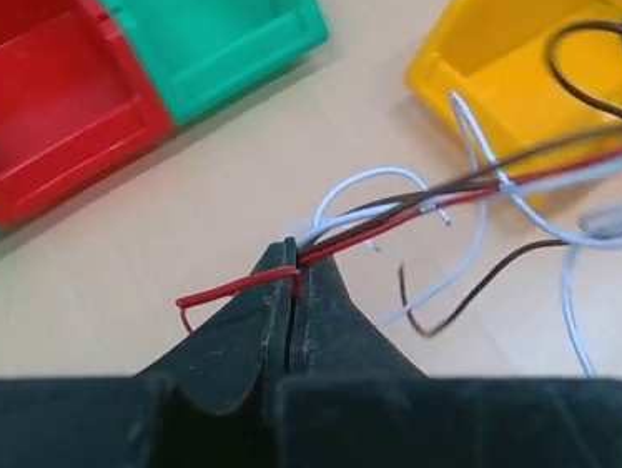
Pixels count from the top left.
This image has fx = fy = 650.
> Has the surface at 290,140 got more than 600 millimeters of space between it and the camera? Answer yes or no.
no
> Guess how far the surface at 552,353 is from the lens. A rough figure will do.
Maybe 348 millimeters.
> Can you tell how far the surface at 74,322 is from the camera? A rough figure will do.
Roughly 381 millimeters from the viewpoint.
